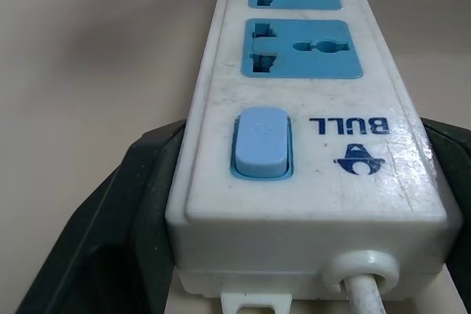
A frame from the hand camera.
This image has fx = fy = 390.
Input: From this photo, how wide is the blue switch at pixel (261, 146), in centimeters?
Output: 1.1
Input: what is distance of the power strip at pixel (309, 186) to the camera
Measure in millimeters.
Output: 75
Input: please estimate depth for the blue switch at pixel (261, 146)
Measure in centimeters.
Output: 7.8
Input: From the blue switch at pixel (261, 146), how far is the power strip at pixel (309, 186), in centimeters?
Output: 1.2
